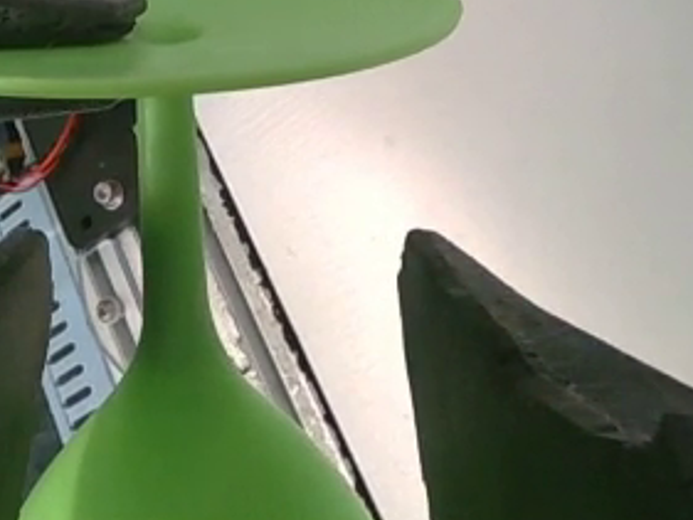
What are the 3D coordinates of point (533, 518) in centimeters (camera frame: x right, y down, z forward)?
(1.6, 2.3, 9.1)

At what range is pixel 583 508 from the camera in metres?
0.079

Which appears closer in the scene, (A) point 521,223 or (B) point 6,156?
(A) point 521,223

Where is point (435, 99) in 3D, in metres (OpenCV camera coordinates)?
(0.033, -0.061, 0.368)

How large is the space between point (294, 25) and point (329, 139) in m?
0.269

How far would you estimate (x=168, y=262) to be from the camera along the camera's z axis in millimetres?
131

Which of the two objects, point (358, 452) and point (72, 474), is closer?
point (72, 474)

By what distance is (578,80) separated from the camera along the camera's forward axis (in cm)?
34.5

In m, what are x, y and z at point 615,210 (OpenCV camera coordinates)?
(0.091, -0.018, 0.341)

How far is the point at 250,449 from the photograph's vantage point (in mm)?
142

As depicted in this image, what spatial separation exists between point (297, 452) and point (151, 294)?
0.111 feet

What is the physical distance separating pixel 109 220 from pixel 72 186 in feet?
0.090

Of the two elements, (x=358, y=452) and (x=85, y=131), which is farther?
(x=85, y=131)

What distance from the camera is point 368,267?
0.380 metres

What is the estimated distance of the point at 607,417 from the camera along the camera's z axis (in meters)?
0.085

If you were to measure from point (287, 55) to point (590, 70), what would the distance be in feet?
0.836

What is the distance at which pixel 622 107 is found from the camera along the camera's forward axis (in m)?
0.339

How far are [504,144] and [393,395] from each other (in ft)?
0.337

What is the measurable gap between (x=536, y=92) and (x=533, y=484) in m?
0.277

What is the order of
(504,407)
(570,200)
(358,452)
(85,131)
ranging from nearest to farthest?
(504,407) < (570,200) < (358,452) < (85,131)

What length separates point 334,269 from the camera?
1.267 ft

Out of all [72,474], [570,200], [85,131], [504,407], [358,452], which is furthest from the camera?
[85,131]

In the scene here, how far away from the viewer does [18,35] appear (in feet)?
0.353
